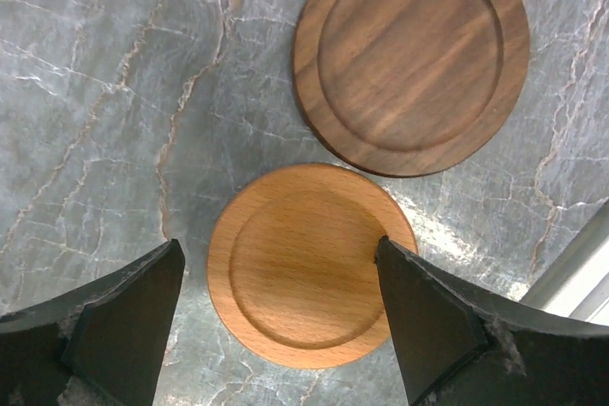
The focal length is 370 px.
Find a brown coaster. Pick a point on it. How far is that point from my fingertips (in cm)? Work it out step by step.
Where the fingertips would meet: pixel (279, 248), depth ≈ 15.0 cm
Brown coaster: pixel (409, 66), depth ≈ 14.1 cm
Ahead = object depth − fingertip depth = 14.1 − 15.0 = -0.9 cm
Right of the fingertips ≈ 5.0 cm
Down from the fingertips ≈ -7.0 cm
Total distance = √(ahead² + right² + down²) = √((-0.9)² + 5.0² + (-7.0)²) = 8.6 cm
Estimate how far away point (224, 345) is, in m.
0.171
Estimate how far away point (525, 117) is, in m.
0.148
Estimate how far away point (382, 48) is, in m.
0.140
